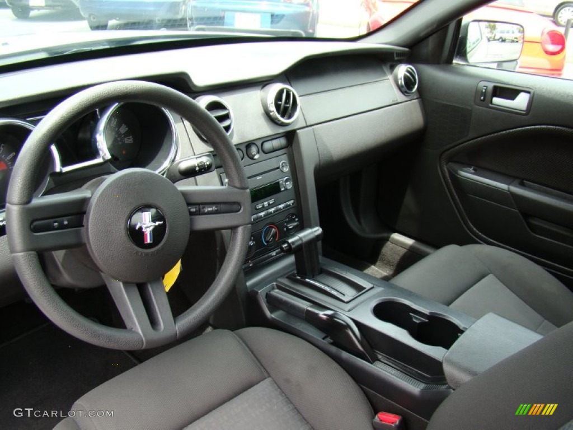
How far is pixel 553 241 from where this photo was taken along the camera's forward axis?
1.85 metres

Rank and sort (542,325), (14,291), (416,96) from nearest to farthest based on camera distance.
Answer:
(14,291) → (542,325) → (416,96)

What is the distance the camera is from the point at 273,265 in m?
1.64

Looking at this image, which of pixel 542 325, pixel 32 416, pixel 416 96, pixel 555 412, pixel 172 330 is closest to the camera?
pixel 555 412

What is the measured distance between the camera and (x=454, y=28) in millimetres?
2076

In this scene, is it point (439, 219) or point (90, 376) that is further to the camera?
point (439, 219)

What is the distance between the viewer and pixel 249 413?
1095 millimetres

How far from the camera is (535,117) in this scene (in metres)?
1.80

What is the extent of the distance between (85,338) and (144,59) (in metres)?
0.80

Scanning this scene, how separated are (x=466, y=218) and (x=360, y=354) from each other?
3.46 feet

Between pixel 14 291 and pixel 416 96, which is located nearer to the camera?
pixel 14 291

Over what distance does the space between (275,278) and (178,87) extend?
619 millimetres

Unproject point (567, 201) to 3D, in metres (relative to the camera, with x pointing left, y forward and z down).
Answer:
(-0.95, 1.80, -0.05)

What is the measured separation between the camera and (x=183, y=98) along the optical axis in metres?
1.00

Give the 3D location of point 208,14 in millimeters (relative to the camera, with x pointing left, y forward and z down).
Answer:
(253, 1741, -655)

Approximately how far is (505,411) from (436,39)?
1738mm

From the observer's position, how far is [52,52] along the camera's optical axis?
1.33 meters

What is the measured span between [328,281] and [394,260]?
0.90 m

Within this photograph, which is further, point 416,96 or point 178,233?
point 416,96

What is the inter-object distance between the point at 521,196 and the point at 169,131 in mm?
1278

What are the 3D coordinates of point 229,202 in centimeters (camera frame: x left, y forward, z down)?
(12, 115, -3)

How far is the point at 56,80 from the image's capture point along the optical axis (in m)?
1.16

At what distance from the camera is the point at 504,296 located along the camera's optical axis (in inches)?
61.4
